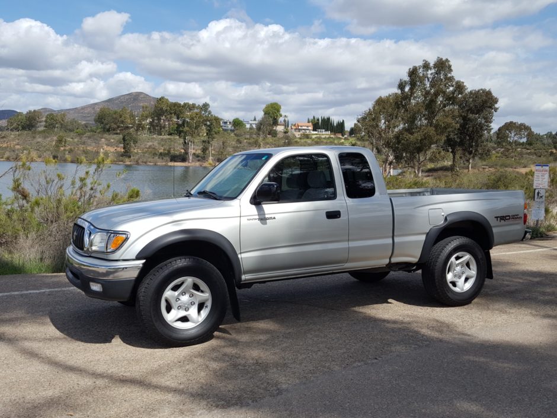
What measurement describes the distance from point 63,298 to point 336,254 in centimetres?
347

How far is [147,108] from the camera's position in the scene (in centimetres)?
3177

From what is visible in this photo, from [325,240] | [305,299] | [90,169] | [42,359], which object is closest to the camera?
[42,359]

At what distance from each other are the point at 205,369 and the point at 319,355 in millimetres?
1039

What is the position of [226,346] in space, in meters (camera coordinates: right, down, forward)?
(-0.49, 1.30, 5.34)

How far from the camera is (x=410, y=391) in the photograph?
14.1ft

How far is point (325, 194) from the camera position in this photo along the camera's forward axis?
20.2ft

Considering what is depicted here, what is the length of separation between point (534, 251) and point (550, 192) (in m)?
9.47

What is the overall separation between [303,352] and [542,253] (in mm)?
7587

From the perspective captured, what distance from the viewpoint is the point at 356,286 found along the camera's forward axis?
26.3 ft

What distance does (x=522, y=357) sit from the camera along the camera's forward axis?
504cm

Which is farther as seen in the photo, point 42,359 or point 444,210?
point 444,210

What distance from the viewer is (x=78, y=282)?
5270 mm

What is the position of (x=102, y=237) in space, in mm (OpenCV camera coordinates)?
(-1617, 262, 5188)

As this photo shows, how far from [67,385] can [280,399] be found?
1.66 meters

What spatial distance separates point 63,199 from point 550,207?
46.7 feet

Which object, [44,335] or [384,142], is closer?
[44,335]

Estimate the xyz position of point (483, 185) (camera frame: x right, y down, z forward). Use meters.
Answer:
(8.12, -0.94, 22.34)

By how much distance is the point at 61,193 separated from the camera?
37.5ft

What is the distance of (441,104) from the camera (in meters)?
48.9

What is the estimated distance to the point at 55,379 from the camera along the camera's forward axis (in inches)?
176

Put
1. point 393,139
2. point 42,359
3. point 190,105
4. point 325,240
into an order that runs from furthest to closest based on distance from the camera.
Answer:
point 393,139 > point 190,105 > point 325,240 > point 42,359

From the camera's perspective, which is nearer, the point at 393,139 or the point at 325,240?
the point at 325,240
